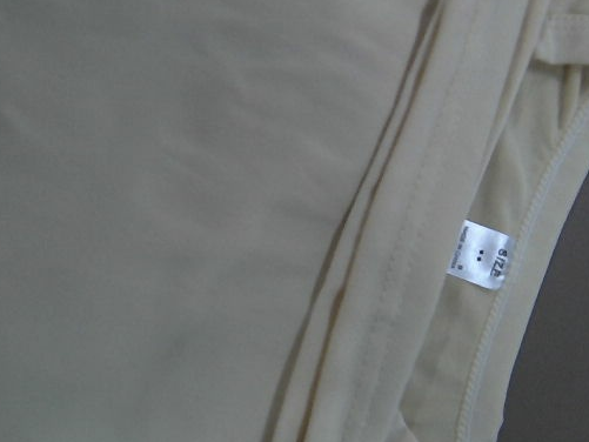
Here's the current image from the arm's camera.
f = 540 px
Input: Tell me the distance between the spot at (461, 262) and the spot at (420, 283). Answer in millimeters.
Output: Around 25 mm
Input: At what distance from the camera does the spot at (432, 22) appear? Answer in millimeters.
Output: Around 183 mm
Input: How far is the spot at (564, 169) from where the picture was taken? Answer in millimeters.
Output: Around 208 mm
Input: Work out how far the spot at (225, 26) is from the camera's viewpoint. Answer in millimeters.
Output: Around 169 mm
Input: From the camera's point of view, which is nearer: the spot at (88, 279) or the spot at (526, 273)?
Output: The spot at (88, 279)
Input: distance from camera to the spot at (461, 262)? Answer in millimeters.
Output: Around 200 mm
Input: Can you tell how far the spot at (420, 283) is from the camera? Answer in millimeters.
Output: Around 184 mm
